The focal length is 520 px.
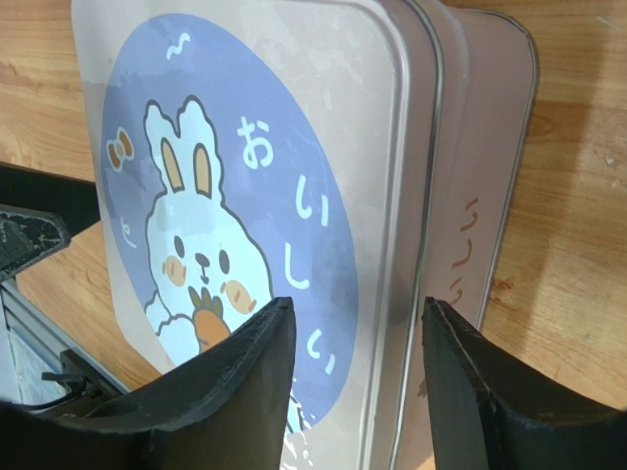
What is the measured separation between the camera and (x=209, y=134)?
181 millimetres

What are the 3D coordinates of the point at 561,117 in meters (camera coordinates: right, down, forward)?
(0.078, -0.037, 0.159)

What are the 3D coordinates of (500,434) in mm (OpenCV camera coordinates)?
(23, 24, 60)

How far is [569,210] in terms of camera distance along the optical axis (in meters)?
0.163

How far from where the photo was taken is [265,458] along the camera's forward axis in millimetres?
105

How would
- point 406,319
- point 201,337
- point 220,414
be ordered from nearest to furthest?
point 220,414
point 406,319
point 201,337

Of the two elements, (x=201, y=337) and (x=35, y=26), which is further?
(x=35, y=26)

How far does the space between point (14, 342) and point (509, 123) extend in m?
0.731

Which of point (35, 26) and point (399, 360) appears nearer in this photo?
point (399, 360)

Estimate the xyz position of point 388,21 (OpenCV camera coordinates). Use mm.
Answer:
(17, -49, 119)

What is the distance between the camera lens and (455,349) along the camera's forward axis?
0.099 meters

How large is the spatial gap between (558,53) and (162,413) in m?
0.151

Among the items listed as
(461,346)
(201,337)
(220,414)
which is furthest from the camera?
(201,337)

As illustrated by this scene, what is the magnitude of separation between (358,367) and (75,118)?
357 millimetres

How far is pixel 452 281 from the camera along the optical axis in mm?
164

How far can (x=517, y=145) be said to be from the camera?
6.55 inches

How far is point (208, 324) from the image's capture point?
0.709ft

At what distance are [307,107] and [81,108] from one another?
32.6cm

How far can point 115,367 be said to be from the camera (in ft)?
1.596

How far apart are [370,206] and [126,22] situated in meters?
0.127

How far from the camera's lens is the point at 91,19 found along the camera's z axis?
22.0 centimetres

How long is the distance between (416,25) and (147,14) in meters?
0.108

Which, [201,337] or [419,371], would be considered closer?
[419,371]
